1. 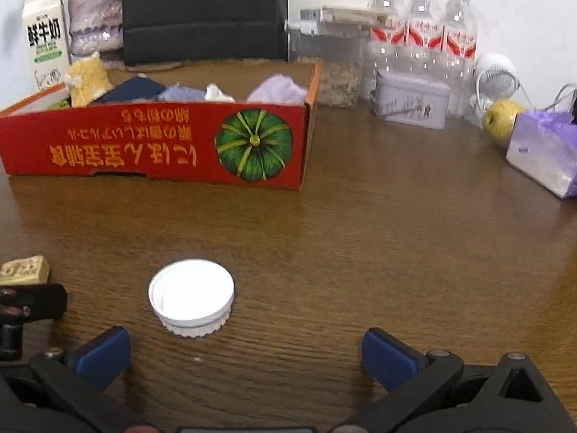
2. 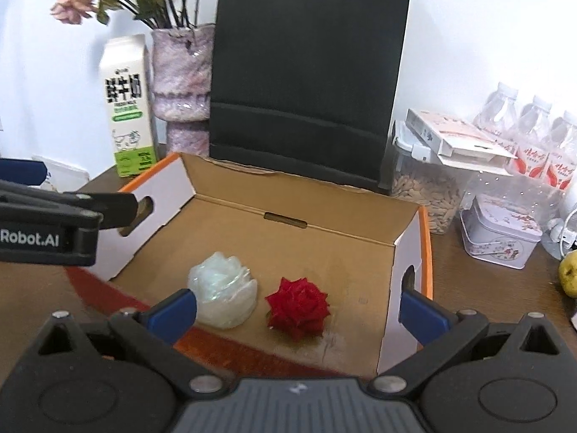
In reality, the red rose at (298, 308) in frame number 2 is 54 mm wide.
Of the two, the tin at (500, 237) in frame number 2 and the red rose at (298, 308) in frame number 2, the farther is the tin.
